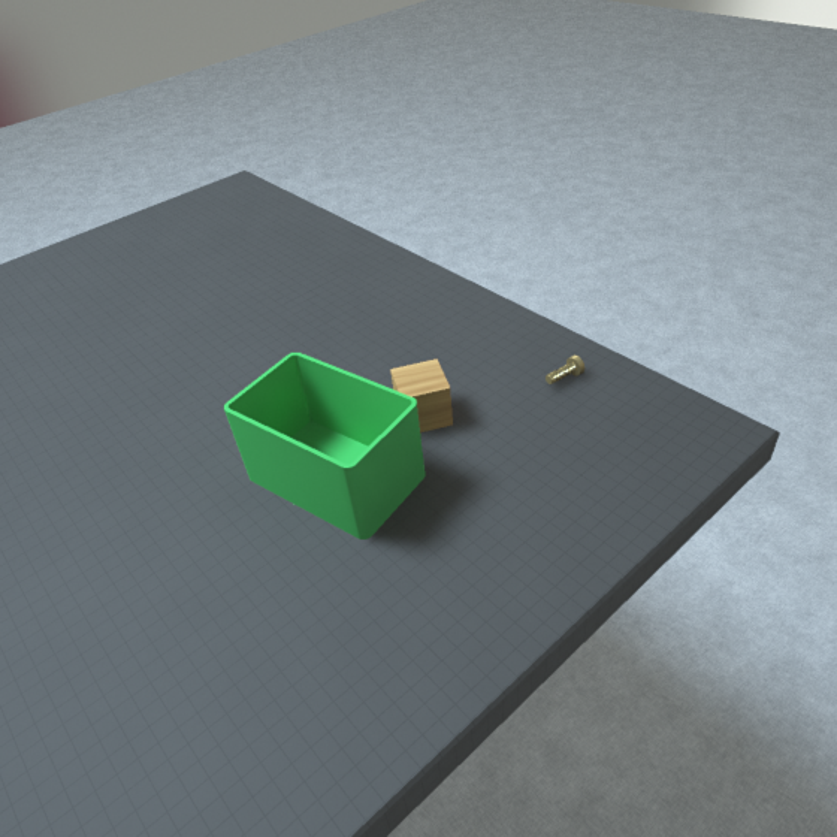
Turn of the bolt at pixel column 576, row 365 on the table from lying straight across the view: 33 degrees
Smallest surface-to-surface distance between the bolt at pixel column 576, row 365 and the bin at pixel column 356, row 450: 122mm
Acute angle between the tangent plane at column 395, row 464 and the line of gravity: 0 degrees
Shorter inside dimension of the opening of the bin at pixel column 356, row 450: 63mm
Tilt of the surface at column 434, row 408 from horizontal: 90 degrees
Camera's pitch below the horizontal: 42 degrees
